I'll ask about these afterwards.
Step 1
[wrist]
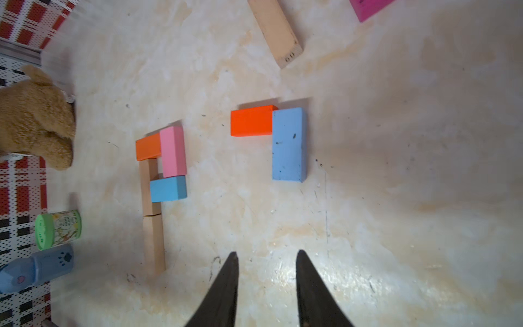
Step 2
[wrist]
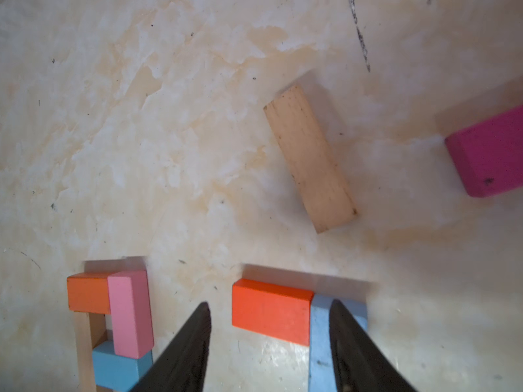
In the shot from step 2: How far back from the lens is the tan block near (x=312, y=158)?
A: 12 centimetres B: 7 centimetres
A
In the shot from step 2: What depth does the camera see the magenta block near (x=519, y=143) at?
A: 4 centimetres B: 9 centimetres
B
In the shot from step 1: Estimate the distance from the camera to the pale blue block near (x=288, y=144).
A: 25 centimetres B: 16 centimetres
B
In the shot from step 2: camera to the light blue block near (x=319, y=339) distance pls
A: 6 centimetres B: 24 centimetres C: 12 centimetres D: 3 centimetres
C
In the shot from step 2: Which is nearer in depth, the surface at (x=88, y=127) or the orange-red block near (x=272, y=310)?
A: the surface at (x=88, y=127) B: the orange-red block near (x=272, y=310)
B
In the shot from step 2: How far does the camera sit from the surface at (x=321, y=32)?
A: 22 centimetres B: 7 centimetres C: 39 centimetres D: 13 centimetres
D
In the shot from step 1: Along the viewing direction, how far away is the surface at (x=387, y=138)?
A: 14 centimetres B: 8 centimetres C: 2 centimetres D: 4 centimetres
A
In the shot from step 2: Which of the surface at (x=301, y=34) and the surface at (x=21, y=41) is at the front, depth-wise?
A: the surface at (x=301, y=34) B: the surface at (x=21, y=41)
A
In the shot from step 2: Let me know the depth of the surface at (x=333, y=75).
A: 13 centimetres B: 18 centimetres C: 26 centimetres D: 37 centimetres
A
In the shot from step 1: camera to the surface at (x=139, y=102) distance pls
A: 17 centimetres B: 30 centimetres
B
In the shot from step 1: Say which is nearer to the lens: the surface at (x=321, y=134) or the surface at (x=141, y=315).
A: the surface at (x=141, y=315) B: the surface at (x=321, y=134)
B
